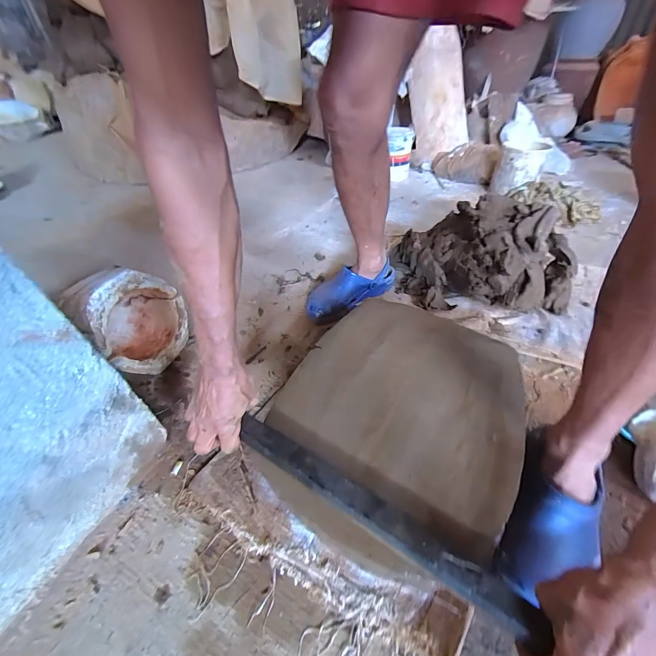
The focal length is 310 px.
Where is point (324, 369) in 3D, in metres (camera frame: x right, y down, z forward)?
(-0.006, 0.070, 0.519)

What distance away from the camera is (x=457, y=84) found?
140.1 centimetres

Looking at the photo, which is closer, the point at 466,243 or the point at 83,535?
the point at 83,535

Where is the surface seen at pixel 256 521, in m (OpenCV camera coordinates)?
(-0.107, 0.287, 0.462)

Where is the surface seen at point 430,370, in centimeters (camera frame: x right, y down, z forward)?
(17.1, 7.0, 51.7)

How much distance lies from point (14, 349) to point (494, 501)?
0.558m

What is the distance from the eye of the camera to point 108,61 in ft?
4.239

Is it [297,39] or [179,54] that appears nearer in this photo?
[179,54]

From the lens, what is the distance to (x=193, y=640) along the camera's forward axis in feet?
1.236

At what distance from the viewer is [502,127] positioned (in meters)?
1.389

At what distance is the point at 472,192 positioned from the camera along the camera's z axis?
1.318 m

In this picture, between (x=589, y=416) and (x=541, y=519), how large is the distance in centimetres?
14.3

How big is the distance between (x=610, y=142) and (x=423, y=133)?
1.031m

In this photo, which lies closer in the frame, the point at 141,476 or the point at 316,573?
the point at 316,573

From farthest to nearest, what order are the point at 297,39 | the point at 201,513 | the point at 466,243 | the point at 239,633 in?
1. the point at 297,39
2. the point at 466,243
3. the point at 201,513
4. the point at 239,633

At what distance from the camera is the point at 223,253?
13.40 inches

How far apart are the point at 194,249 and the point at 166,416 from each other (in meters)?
0.400

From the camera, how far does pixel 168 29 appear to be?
0.670ft

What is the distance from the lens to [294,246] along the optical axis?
1.027 meters

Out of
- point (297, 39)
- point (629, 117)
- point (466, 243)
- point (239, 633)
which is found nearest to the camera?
point (239, 633)

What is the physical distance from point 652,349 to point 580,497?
0.212 metres

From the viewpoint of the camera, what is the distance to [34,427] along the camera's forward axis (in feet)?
1.151

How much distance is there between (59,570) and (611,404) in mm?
738
